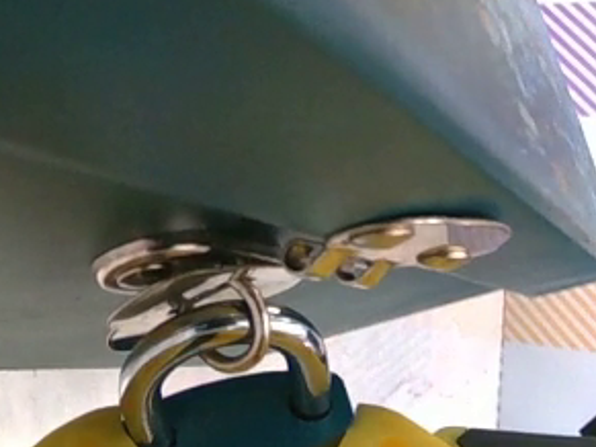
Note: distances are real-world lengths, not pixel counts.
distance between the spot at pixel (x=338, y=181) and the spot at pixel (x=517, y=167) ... 1.9 cm.
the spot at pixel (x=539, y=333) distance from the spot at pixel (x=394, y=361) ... 29.6 cm.
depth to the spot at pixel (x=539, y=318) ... 64.2 cm.
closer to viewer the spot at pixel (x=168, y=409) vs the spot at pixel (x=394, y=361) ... The spot at pixel (x=168, y=409).
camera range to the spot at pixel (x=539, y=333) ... 64.2 cm.
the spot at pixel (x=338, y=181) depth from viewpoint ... 6.5 cm.
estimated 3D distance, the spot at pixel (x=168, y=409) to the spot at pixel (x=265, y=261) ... 2.2 cm.
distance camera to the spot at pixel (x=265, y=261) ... 7.9 cm.
